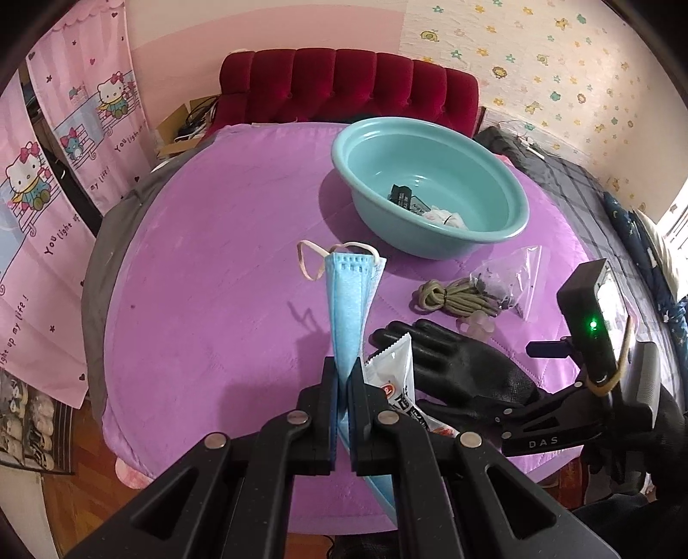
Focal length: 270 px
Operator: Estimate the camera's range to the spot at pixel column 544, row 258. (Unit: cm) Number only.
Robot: 27.0
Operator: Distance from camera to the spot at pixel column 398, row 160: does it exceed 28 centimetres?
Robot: Yes
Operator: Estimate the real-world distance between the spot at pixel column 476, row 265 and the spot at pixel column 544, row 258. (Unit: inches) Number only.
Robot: 4.0
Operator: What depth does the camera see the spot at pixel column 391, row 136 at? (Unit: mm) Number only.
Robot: 360
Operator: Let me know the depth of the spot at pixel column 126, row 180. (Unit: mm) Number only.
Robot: 933
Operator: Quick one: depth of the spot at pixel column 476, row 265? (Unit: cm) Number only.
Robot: 33.0
